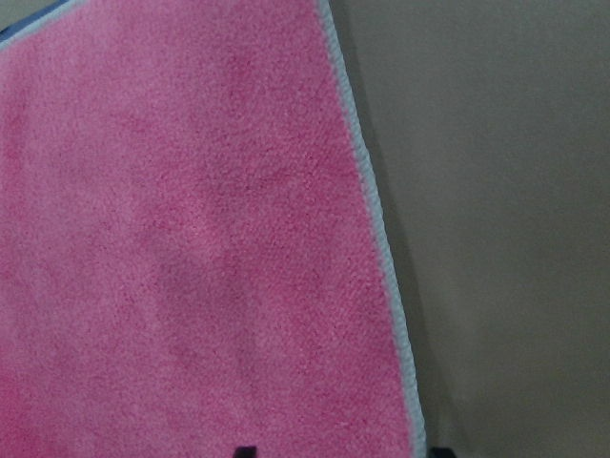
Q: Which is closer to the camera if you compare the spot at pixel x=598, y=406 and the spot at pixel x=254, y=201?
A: spot at pixel x=598, y=406
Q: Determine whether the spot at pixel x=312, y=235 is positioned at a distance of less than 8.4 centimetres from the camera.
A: No.
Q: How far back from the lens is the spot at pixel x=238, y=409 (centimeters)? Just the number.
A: 18.4
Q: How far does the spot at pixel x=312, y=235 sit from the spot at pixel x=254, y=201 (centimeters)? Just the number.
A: 2.8
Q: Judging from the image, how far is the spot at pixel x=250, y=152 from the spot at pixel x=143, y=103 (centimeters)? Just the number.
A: 5.8
